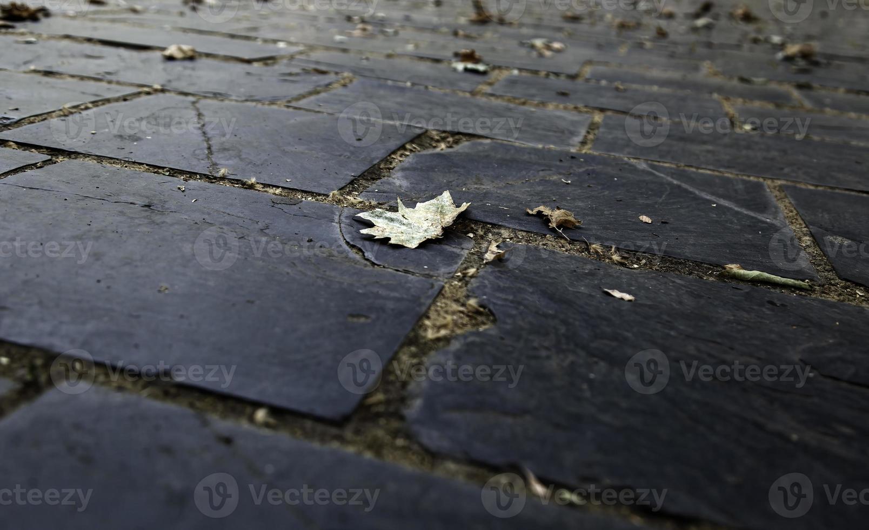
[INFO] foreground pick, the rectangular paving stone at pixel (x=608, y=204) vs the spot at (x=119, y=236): The spot at (x=119, y=236)
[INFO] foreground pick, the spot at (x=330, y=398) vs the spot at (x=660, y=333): The spot at (x=330, y=398)
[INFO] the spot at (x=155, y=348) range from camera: 19.3 inches
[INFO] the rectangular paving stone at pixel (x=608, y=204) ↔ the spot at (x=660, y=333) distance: 8.1 inches
